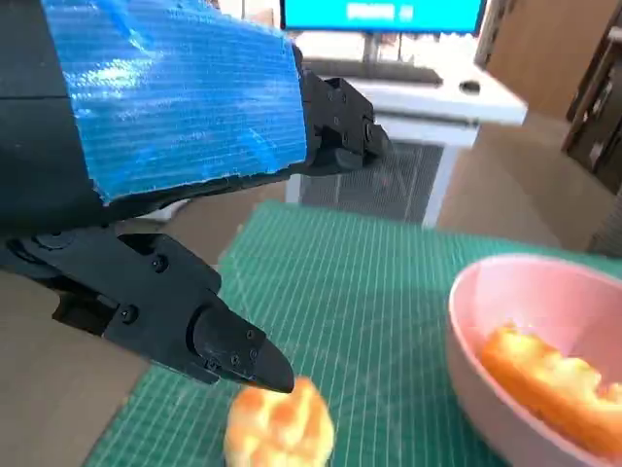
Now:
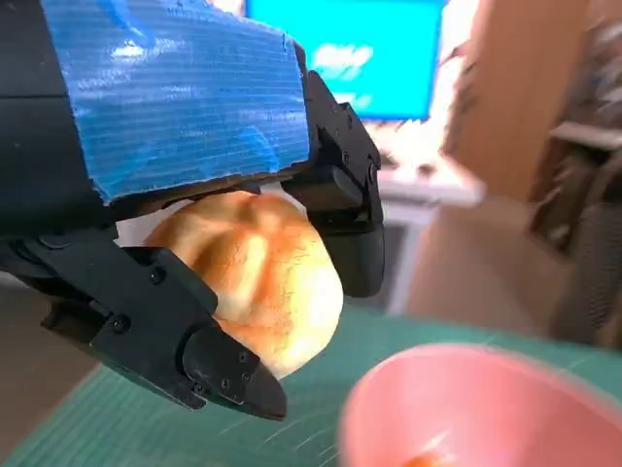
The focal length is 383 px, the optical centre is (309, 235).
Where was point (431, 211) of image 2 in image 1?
[471, 131]
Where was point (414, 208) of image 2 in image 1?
[455, 128]
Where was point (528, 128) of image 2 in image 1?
[575, 35]
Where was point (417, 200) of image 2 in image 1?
[458, 120]
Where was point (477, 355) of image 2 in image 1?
[546, 260]
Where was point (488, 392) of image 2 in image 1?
[552, 290]
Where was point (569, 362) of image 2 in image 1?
[614, 271]
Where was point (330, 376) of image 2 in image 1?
[403, 282]
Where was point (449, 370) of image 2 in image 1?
[520, 272]
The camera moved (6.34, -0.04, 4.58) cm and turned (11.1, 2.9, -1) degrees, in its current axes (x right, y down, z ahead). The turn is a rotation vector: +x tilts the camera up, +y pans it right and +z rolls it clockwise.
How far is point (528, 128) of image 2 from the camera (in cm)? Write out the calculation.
In image 1: (575, 35)
Lens distortion: small
Without the rotation = (575, 35) rotated by (-11.1, -2.9, 1) degrees = (532, 130)
Shift in x = 532 - 528 = 4 px, too small to triangulate
Depth ≈ 322.6 cm
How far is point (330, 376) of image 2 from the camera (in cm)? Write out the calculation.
In image 1: (403, 282)
Lens distortion: small
Without the rotation = (403, 282) rotated by (-11.1, -2.9, 1) degrees = (385, 361)
Shift in x = 385 - 330 = 55 px
Pixels from centre = 385 - 309 = 76 px
Depth = (focal length × move right - pixels from centre × move ahead) / shift = (383 × 6.34 - 76 × 4.58) / 55 = (2428.22 - 348.08) / 55 = 2080.14 / 55 = 37.8 cm
